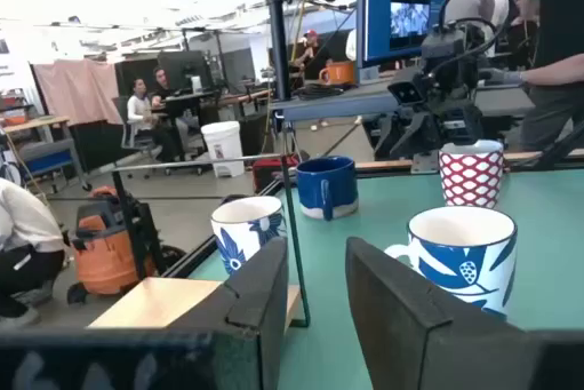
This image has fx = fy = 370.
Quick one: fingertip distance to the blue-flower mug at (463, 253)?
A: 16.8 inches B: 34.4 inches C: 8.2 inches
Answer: C
